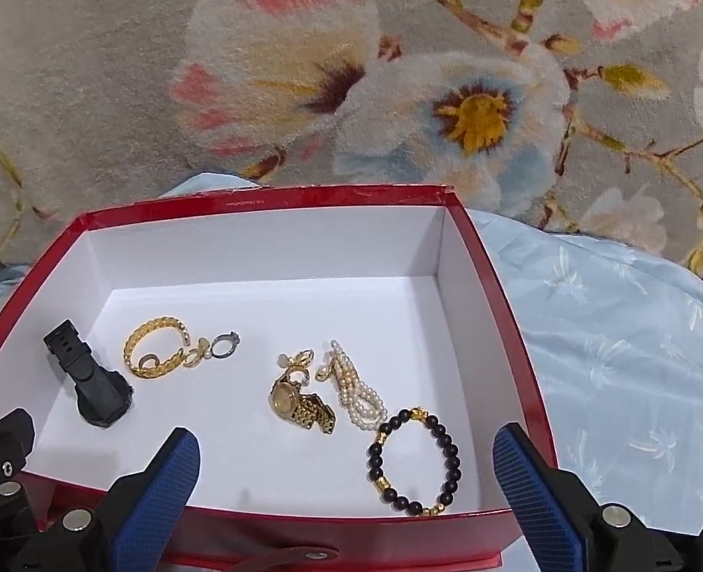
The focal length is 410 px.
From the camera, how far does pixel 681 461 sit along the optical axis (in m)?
0.224

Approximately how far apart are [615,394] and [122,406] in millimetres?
377

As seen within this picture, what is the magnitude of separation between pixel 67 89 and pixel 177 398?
298mm

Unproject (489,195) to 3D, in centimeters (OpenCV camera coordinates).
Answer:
(13.4, -9.1, 38.6)

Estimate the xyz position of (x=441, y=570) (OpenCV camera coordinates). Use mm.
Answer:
(48, 146, 174)

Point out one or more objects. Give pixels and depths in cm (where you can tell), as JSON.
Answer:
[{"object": "red box", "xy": [514, 355], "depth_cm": 19.3}, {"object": "grey floral blanket", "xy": [346, 41], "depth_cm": 28.4}, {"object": "black bead bracelet", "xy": [414, 462]}, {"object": "black watch", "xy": [87, 382], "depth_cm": 24.0}, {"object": "gold chain bracelet", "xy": [156, 348]}, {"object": "gold watch", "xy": [297, 403], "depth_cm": 25.0}]

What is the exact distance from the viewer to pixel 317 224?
0.327 meters

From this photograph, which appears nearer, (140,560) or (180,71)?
(140,560)

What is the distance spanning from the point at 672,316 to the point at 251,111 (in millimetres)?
440

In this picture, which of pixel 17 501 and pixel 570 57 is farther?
pixel 570 57

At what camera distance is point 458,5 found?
0.848ft

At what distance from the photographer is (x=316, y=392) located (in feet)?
0.891

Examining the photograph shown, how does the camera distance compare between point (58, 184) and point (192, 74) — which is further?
point (58, 184)

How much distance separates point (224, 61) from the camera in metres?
0.290

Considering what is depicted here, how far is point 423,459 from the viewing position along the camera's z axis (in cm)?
23.2

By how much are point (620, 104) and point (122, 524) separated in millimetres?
438

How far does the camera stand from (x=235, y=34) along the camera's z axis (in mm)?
274

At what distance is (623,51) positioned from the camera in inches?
10.38
